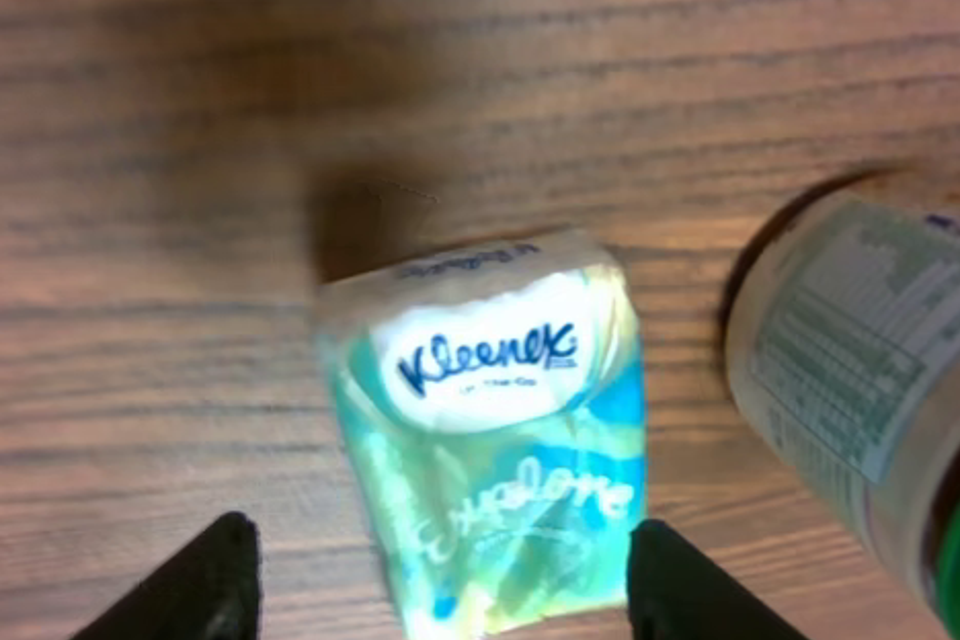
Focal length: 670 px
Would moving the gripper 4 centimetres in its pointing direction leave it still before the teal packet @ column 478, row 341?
No
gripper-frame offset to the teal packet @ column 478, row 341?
Right: 0.3 centimetres, up: 2.1 centimetres and forward: 2.3 centimetres
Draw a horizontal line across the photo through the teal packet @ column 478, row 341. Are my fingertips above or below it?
Below
